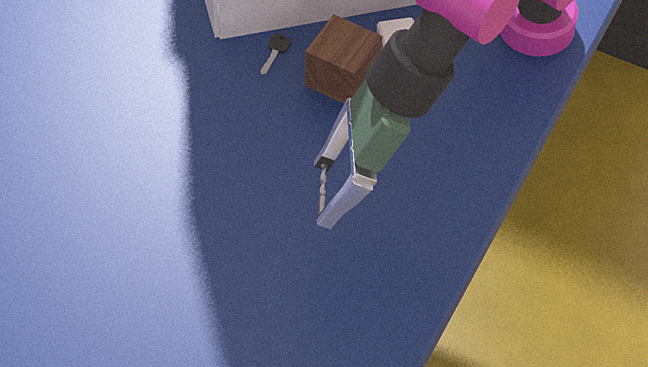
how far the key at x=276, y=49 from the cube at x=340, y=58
0.3 feet
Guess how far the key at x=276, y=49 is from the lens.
5.8 feet
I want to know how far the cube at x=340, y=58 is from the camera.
5.6 feet
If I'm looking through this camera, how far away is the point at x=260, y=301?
5.3 feet
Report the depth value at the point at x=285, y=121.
5.6 feet
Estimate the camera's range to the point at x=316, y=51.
5.6 feet
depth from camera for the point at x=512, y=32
5.8 feet
